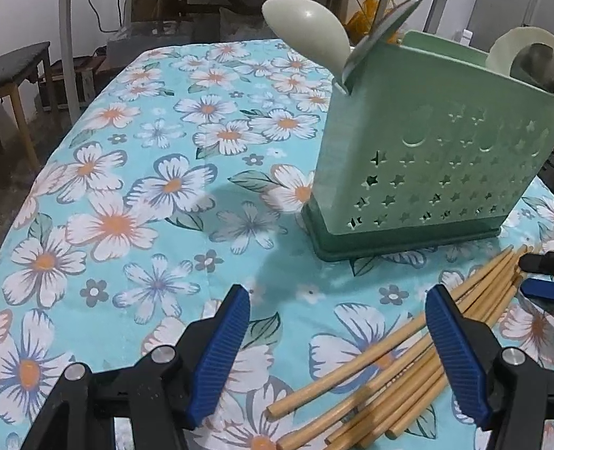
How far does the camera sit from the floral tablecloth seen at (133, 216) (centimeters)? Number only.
21.5

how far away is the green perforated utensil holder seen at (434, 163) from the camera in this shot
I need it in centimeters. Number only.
17.0

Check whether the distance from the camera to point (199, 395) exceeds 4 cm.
yep

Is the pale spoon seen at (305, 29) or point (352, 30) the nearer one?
pale spoon seen at (305, 29)

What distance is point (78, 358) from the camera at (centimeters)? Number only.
13.9

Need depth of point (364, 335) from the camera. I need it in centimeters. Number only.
16.9

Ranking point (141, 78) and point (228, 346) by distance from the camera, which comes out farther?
point (141, 78)

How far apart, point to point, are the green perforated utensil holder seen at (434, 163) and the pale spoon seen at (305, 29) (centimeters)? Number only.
10.6

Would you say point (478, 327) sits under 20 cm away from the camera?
yep

